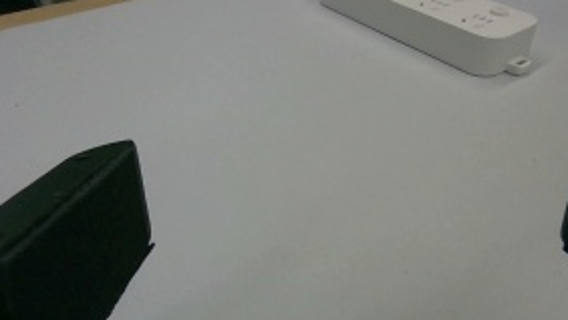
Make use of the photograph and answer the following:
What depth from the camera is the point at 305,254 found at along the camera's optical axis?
0.654 ft

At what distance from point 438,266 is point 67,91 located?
28.1cm

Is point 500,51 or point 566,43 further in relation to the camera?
point 566,43

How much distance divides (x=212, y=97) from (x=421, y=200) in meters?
0.17

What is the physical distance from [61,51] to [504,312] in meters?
0.38

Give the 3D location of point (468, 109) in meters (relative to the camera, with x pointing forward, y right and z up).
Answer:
(0.288, 0.125, 0.034)

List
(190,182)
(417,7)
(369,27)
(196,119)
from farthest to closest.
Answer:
(369,27), (417,7), (196,119), (190,182)

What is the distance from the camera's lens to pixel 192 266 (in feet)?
0.65

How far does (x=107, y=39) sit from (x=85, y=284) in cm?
37.0

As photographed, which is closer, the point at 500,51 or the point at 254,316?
the point at 254,316

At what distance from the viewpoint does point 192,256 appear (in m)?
0.20

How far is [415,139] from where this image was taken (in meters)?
0.26

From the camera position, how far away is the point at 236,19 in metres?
0.43

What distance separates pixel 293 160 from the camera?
255mm

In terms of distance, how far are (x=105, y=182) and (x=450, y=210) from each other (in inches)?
7.12

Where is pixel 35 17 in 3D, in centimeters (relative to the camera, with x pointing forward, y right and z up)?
(44.9, -23.8, 13.7)

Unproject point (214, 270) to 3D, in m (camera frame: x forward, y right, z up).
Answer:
(0.196, -0.030, -0.049)

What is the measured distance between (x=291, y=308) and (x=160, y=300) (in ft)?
0.18

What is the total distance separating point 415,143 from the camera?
10.26 inches

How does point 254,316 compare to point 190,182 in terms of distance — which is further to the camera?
point 190,182

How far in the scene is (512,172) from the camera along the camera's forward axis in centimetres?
23.6

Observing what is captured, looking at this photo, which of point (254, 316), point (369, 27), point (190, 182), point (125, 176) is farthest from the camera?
point (369, 27)

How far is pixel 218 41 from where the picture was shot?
1.278 ft
